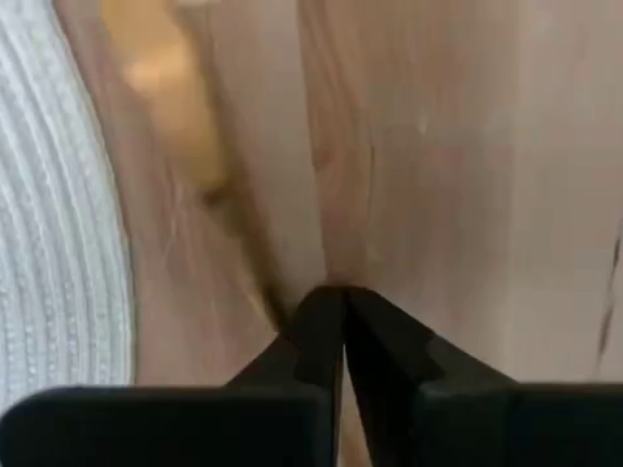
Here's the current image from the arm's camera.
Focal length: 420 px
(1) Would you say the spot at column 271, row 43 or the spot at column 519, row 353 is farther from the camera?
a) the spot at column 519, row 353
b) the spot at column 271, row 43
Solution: a)
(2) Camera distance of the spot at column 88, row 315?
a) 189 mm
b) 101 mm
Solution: b)
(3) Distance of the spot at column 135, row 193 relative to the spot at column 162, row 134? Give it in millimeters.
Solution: 15 mm
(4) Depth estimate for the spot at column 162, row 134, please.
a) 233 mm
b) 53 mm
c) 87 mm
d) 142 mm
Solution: c)
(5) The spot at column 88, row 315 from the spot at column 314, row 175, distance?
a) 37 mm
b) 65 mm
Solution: b)
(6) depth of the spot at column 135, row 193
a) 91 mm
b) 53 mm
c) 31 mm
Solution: a)
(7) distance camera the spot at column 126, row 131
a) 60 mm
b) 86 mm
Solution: b)
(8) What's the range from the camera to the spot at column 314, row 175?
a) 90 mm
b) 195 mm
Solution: a)
